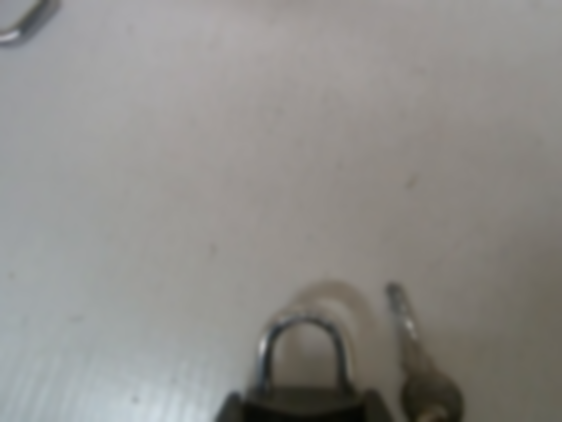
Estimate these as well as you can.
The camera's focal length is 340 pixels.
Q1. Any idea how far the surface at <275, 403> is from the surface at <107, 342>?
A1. 2 inches.

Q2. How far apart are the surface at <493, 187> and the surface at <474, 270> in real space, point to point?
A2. 1 inch.

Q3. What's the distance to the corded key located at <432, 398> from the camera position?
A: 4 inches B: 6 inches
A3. A

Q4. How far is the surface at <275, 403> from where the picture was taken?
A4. 3 inches.

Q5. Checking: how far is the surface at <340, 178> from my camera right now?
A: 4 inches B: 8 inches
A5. A

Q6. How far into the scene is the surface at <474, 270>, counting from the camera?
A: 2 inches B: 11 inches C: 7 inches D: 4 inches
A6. D

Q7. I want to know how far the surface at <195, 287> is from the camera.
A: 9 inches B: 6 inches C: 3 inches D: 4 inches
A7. D

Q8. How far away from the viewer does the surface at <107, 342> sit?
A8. 4 inches.

